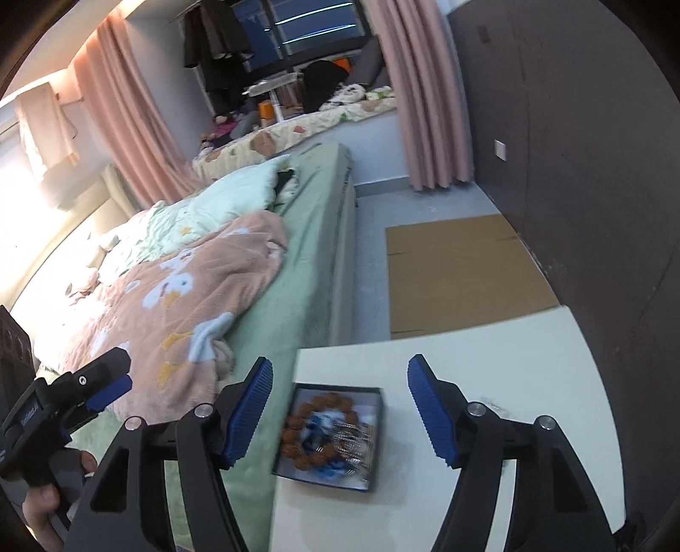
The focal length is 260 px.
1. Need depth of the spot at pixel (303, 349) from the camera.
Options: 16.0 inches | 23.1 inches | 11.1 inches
16.0 inches
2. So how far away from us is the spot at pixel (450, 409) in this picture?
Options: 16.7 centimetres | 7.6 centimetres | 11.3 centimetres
7.6 centimetres
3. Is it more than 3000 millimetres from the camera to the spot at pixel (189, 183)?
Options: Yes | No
No
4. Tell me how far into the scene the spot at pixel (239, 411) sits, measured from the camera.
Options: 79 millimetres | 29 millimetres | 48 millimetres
79 millimetres
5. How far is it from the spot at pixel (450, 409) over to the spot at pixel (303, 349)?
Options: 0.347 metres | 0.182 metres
0.347 metres
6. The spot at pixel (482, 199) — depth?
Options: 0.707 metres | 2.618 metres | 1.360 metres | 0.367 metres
1.360 metres
